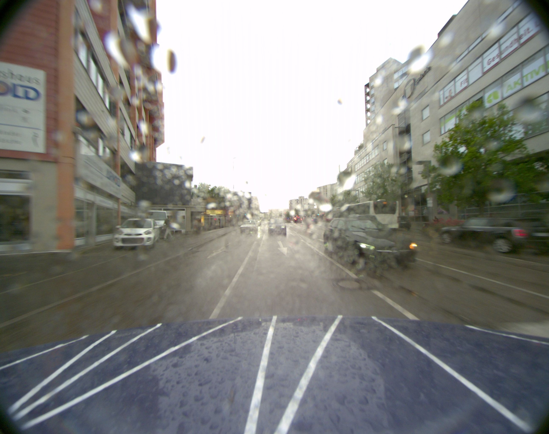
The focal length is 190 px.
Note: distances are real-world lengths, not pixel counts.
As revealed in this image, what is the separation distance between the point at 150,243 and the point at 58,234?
9.91 ft

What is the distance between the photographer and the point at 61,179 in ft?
23.4

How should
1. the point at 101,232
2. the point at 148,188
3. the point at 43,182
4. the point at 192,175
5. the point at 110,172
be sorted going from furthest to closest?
1. the point at 192,175
2. the point at 148,188
3. the point at 101,232
4. the point at 110,172
5. the point at 43,182

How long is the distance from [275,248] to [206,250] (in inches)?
146

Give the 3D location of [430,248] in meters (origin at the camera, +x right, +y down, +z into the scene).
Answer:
(7.20, 1.35, 8.94)

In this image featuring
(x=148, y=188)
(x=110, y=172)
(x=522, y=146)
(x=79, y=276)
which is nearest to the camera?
(x=79, y=276)

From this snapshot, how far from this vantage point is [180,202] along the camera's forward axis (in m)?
22.1

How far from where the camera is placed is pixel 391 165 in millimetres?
32597

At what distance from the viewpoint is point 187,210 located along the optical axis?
895 inches

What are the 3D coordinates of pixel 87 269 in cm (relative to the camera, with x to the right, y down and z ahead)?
(-630, 168, 645)

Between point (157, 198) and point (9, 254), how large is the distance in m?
15.3

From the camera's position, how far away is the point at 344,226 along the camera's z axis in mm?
7078

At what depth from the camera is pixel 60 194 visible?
711 centimetres

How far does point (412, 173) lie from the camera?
32898 millimetres

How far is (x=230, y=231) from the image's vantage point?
2261 cm

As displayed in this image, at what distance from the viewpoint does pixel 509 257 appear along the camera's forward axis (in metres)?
7.15

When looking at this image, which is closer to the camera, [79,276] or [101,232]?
[79,276]

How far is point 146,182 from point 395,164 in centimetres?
3908

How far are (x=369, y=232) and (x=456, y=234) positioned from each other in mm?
6234

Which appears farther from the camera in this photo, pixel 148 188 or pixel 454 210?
pixel 454 210

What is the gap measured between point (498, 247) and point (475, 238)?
3.20ft

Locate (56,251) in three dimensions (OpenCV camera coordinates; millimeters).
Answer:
(-7986, 1185, 7036)
